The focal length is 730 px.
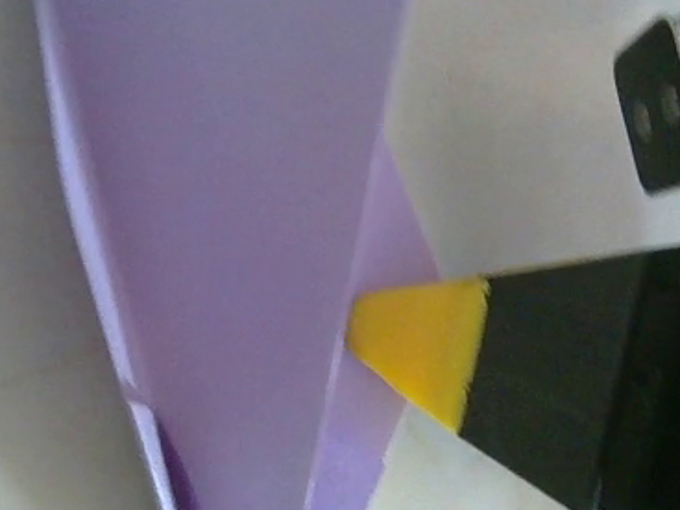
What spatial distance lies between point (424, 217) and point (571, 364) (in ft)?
0.281

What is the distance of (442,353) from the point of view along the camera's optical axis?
160 mm

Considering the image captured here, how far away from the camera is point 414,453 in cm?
22.9

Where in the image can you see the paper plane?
[224,213]

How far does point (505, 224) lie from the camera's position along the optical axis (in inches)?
10.38

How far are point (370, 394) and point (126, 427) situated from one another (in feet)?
0.229

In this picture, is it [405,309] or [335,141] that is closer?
[335,141]

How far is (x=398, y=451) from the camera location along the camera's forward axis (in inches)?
8.77

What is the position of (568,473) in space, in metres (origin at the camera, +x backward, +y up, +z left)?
(-0.154, -0.047, -0.049)

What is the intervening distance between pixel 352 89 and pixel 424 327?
0.209ft

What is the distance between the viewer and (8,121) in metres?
0.138

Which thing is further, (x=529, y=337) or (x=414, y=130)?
(x=414, y=130)

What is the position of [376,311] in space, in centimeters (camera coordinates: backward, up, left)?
(-17.8, -1.4, -0.9)

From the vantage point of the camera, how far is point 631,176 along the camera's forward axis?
0.341 meters

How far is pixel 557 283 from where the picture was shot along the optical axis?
15.7 cm

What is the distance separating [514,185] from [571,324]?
120 mm

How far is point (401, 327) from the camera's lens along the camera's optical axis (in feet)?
0.561

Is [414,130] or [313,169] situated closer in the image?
[313,169]
